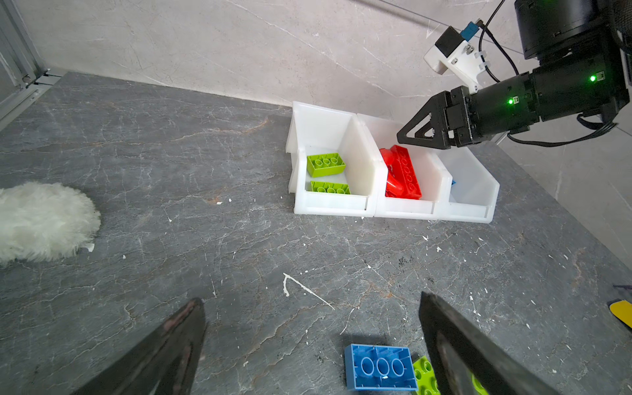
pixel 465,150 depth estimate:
44.5cm
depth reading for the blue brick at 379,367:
21.7cm
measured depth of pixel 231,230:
28.0cm
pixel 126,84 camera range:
40.7cm
